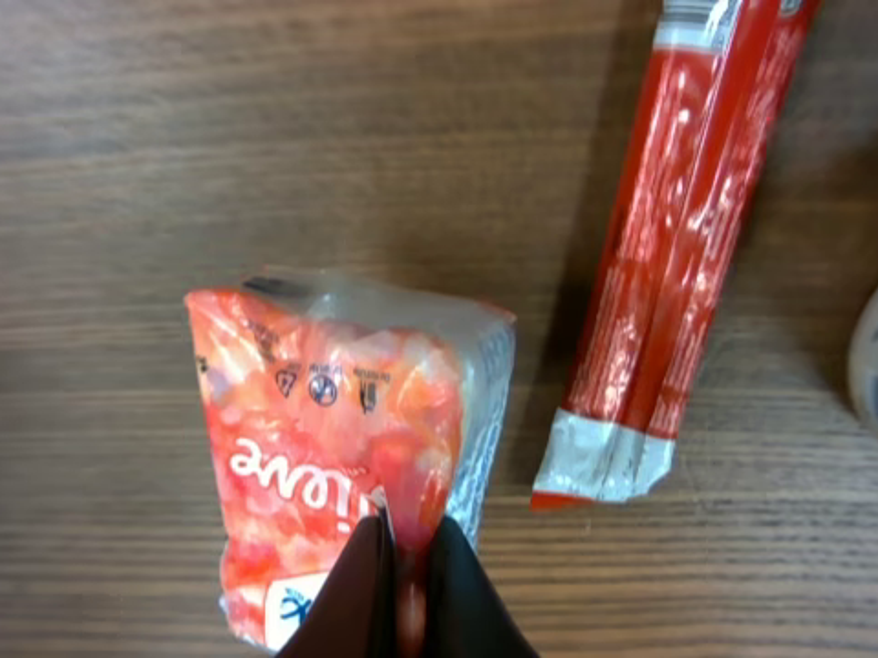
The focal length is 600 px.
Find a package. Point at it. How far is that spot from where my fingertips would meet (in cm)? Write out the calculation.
Where the fingertips would meet: pixel (408, 545), depth ≈ 9.5 cm
Package: pixel (727, 39), depth ≈ 11.5 cm
Ahead = object depth − fingertip depth = 11.5 − 9.5 = 2.0 cm
Right of the fingertips ≈ 6.2 cm
Down from the fingertips ≈ -9.1 cm
Total distance = √(ahead² + right² + down²) = √(2.0² + 6.2² + (-9.1)²) = 11.2 cm
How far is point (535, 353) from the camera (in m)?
0.15
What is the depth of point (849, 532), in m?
0.16
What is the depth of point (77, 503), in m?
0.18
